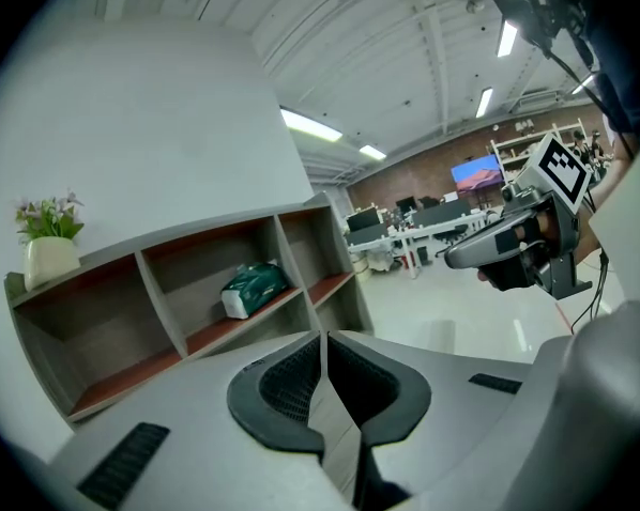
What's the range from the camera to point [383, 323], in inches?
25.8 inches

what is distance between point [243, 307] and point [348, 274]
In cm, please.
40.1 centimeters

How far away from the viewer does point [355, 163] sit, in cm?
421.5 centimeters

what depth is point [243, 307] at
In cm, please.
31.2 centimeters

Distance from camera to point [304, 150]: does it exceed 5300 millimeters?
No

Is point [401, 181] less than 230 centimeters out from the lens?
No

